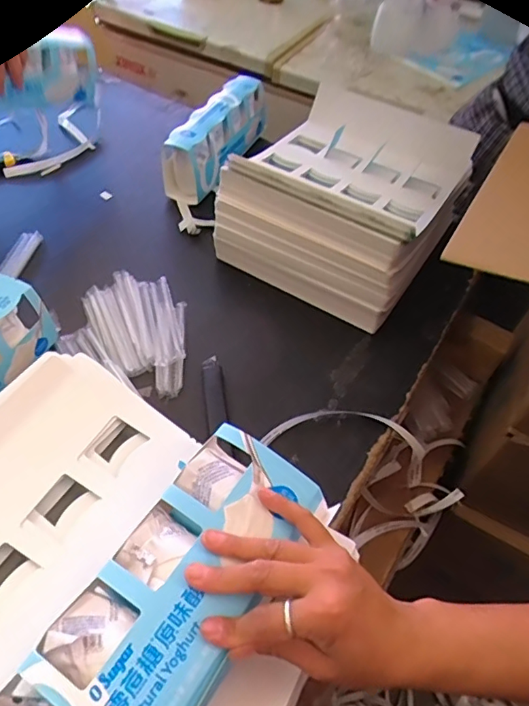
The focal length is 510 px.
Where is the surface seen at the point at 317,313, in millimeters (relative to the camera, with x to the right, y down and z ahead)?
(74, -56, 717)

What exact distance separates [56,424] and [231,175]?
15.79 inches

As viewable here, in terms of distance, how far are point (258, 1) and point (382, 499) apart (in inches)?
50.40

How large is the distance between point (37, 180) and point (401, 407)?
695mm

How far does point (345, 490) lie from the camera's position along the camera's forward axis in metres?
0.554

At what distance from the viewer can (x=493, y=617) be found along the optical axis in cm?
34.6

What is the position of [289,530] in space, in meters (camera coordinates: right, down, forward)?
(0.018, 0.128, 0.370)

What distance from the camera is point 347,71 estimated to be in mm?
1146

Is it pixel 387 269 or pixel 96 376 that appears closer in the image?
pixel 96 376

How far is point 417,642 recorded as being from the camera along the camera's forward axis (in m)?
0.325

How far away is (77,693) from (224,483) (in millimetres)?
154

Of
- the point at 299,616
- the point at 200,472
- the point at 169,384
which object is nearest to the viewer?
the point at 299,616

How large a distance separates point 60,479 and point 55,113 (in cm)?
78.4

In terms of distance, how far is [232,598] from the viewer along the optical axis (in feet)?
1.088

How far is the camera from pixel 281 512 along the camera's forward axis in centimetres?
36.8

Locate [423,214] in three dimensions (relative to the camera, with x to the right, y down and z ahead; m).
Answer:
(0.210, -0.183, 0.679)

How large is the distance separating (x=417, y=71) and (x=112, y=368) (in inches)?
34.98

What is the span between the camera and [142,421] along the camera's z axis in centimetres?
46.7

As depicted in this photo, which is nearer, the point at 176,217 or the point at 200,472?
the point at 200,472

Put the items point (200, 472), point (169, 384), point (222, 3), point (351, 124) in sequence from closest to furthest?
point (200, 472)
point (169, 384)
point (351, 124)
point (222, 3)

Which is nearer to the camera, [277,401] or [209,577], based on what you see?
[209,577]

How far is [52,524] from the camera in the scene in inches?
16.06

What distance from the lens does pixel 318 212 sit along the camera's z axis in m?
0.637
